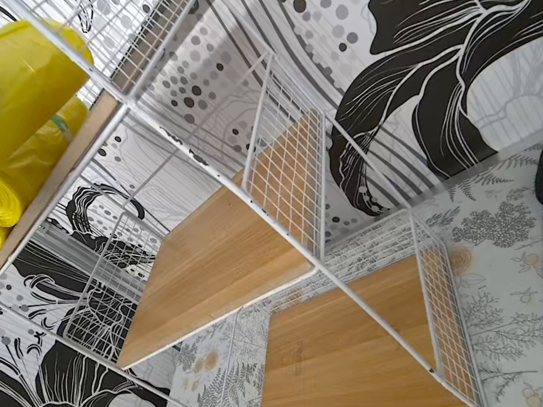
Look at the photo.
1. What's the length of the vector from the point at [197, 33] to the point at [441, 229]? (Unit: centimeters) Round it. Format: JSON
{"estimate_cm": 39}
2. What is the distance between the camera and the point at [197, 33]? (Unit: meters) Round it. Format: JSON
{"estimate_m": 0.49}
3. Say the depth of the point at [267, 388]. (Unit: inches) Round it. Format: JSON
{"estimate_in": 22}
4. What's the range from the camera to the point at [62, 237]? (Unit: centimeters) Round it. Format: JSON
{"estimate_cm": 76}
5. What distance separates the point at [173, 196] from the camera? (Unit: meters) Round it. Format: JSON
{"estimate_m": 0.67}
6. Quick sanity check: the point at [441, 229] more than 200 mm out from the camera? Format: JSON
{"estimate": true}
